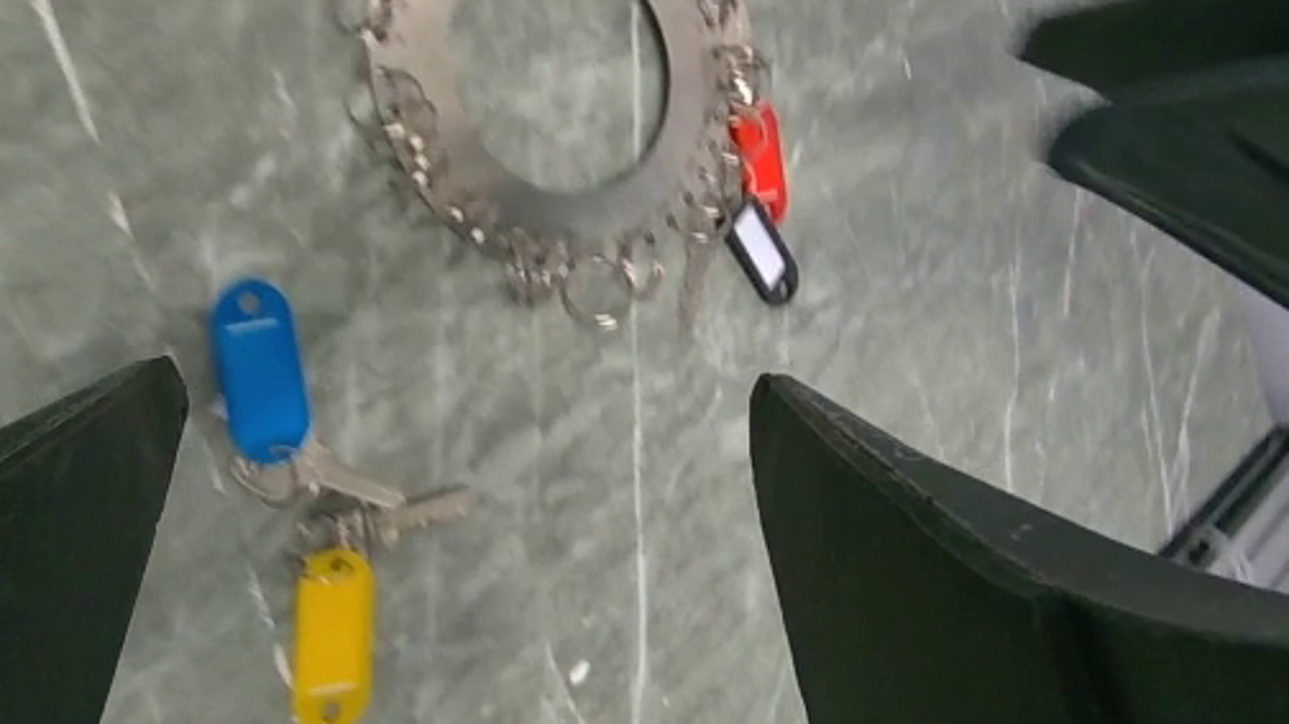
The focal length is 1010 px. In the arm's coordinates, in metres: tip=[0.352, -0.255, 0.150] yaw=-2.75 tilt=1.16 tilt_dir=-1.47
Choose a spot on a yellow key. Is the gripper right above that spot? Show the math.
Yellow key: at (336, 584)
Going straight down, the gripper lands at: (198, 416)
Offset right in the image ≈ 0.039 m
Offset up in the image ≈ -0.044 m
Image right, in the arm's axes = (cos(yaw), sin(yaw)) = (cos(-2.75), sin(-2.75)) = (-0.924, -0.382)
Image up, in the arm's axes = (-sin(yaw), cos(yaw)) = (0.382, -0.924)
Move = offset right × image right + offset up × image up = 0.039 × (-0.924, -0.382) + (-0.044) × (0.382, -0.924) = (-0.053, 0.026) m
Goal = tip + move = (0.352, -0.255) + (-0.053, 0.026) = (0.299, -0.229) m
Length of the move = √((-0.053)² + 0.026²) = 0.059 m
Lined up (within 0.02 m)? 0.059 ≥ 0.02, so no
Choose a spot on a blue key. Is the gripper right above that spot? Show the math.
Blue key: at (257, 338)
Going straight down, the gripper lands at: (198, 416)
Offset right in the image ≈ 0.012 m
Offset up in the image ≈ 0.020 m
Image right, in the arm's axes = (cos(yaw), sin(yaw)) = (cos(-2.75), sin(-2.75)) = (-0.924, -0.382)
Image up, in the arm's axes = (-sin(yaw), cos(yaw)) = (0.382, -0.924)
Move = offset right × image right + offset up × image up = 0.012 × (-0.924, -0.382) + 0.020 × (0.382, -0.924) = (-0.003, -0.023) m
Goal = tip + move = (0.352, -0.255) + (-0.003, -0.023) = (0.349, -0.278) m
Length of the move = √((-0.003)² + (-0.023)²) = 0.023 m
Lined up (within 0.02 m)? 0.023 ≥ 0.02, so no
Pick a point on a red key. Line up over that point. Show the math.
Red key: at (755, 134)
Going straight down, the gripper lands at: (198, 416)
Offset right in the image ≈ 0.197 m
Offset up in the image ≈ 0.110 m
Image right, in the arm's axes = (cos(yaw), sin(yaw)) = (cos(-2.75), sin(-2.75)) = (-0.924, -0.382)
Image up, in the arm's axes = (-sin(yaw), cos(yaw)) = (0.382, -0.924)
Move = offset right × image right + offset up × image up = 0.197 × (-0.924, -0.382) + 0.110 × (0.382, -0.924) = (-0.140, -0.177) m
Goal = tip + move = (0.352, -0.255) + (-0.140, -0.177) = (0.212, -0.432) m
Length of the move = √((-0.140)² + (-0.177)²) = 0.226 m
Already lined up (within 0.02 m)? 0.226 ≥ 0.02, so no
